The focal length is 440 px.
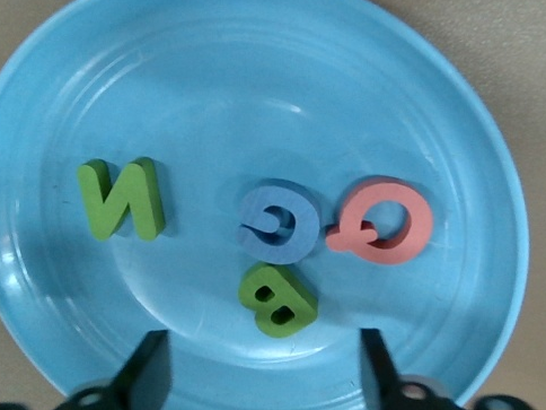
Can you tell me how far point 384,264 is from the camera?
0.535 feet

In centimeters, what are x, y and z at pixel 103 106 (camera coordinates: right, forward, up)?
(-6.0, 15.6, 3.5)

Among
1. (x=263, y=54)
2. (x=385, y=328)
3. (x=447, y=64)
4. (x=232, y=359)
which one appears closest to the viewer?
(x=447, y=64)

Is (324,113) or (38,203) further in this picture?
(38,203)

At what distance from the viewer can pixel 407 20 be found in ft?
0.45

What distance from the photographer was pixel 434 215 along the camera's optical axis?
0.15 metres

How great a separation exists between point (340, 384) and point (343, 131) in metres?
0.10

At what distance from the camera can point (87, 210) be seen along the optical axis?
0.17 m

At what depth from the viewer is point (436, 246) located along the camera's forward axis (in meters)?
0.15

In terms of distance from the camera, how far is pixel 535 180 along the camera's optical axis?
147 mm

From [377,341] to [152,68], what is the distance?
0.12 metres

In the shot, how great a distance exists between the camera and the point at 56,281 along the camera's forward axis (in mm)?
183

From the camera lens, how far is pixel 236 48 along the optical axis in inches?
5.50

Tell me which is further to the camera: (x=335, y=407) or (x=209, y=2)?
(x=335, y=407)

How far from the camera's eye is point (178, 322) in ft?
0.62

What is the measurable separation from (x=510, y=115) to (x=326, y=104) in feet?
0.20

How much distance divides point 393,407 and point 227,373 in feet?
0.34

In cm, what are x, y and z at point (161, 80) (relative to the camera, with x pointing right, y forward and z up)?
(-3.8, 15.0, 4.3)

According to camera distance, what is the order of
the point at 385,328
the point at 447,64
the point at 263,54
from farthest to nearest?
1. the point at 385,328
2. the point at 263,54
3. the point at 447,64

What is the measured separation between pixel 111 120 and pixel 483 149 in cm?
12.6

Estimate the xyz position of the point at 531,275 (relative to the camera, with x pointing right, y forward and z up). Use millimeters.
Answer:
(98, 160, -26)

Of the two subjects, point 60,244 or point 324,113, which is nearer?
point 324,113
